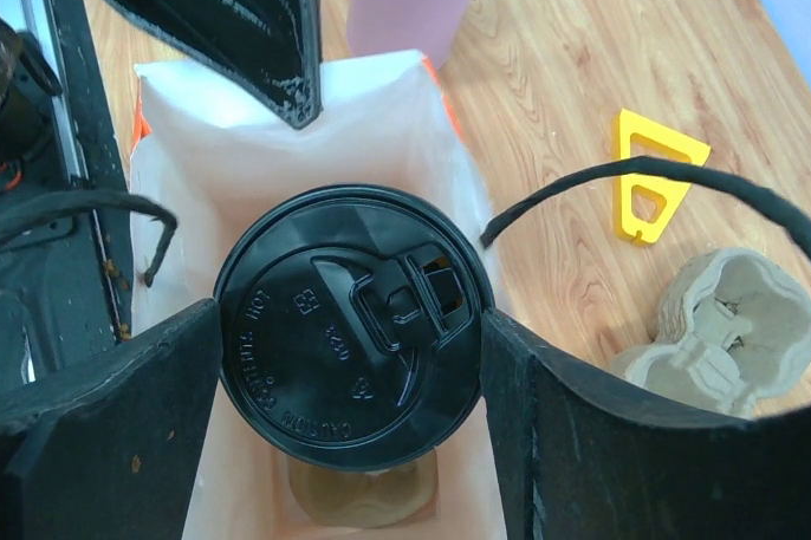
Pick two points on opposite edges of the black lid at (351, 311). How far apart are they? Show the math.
Physical size ≈ 8.2 cm
Opposite edges: (330, 467), (369, 186)
Size in the image = √((369 - 330)² + (467 - 186)²) = 284 px
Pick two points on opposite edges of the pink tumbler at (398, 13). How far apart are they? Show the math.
Physical size ≈ 9.6 cm
Opposite edges: (349, 8), (460, 21)
Size in the image = √((460 - 349)² + (21 - 8)²) = 112 px
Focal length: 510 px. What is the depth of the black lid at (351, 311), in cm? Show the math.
Distance = focal length · physical size / size in the image = 510 · 8.2 / 284 = 14.7 cm
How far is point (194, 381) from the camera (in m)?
0.124
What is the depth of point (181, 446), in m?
0.116
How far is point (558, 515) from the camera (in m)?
0.083
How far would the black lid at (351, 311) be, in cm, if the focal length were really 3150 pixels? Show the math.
Distance = focal length · physical size / size in the image = 3150 · 8.2 / 284 = 91.0 cm
